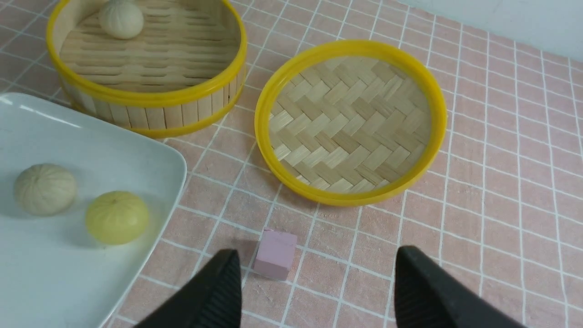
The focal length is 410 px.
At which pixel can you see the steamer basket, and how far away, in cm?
[150,98], 43.6 cm

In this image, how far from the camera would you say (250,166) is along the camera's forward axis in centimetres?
48.7

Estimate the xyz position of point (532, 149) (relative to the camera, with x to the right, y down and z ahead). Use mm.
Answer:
(324, -31, 578)

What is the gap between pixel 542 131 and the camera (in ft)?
1.976

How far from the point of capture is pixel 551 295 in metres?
0.453

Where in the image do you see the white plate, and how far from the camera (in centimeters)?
(54, 282), 37.8 centimeters

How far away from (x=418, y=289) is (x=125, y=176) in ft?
1.353

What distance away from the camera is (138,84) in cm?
49.1

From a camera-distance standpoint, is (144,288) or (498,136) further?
(498,136)

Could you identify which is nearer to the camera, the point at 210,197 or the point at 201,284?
the point at 201,284

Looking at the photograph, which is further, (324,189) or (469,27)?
(469,27)

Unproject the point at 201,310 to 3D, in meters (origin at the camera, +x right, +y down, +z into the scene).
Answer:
(-0.020, 0.028, 0.083)

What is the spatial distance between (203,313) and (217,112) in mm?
441

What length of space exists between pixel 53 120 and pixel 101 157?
7.2 centimetres

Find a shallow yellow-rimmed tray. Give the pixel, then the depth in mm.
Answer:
(350, 120), 520 mm

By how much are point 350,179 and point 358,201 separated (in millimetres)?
34

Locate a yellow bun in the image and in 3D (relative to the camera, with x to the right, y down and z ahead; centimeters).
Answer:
(116, 217), at (-16.8, 4.2, 38.0)

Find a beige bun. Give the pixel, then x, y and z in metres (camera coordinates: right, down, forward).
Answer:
(45, 189), at (-0.237, 0.017, 0.388)

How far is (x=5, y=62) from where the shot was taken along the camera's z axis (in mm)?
516

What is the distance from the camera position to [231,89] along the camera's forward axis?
0.502 m

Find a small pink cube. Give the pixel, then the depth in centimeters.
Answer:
[275,253], 39.2 centimeters

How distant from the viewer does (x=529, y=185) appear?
53.9cm

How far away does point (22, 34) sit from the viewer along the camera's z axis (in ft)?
1.794
